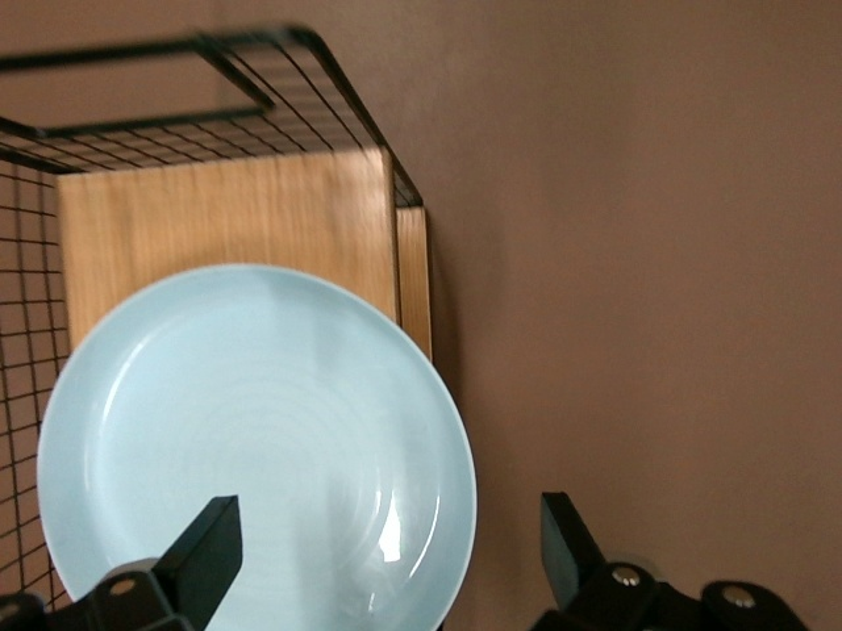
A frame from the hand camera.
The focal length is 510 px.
Sideways, where's the plate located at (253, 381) compared to the fingertips in inches? Just the number. Use signs: + is left.
+2.4

gripper pushed 4.8 inches where it points... still short of the plate? Write 1 for yes and 0 for no.
0

How far is the plate displaced vertically from the end effector's aim, in the end effector frame in inches? Just the number. Count down as positive.
-1.0

